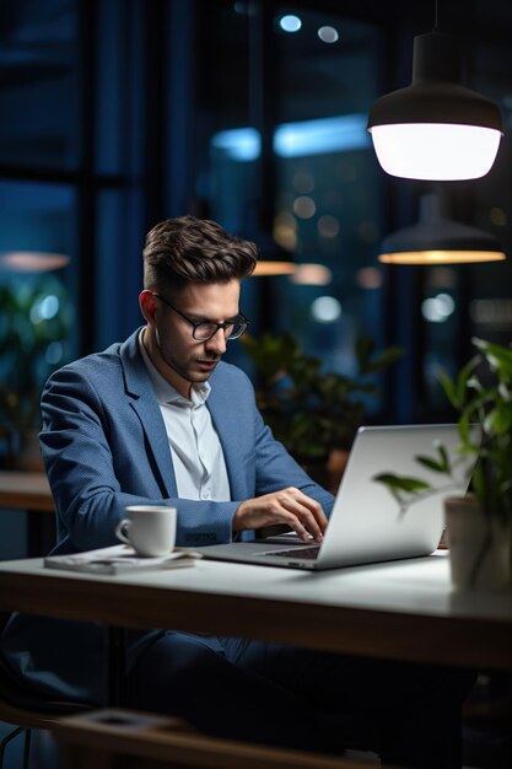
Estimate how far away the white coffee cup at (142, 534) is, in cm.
230.7
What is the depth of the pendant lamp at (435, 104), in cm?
291.0
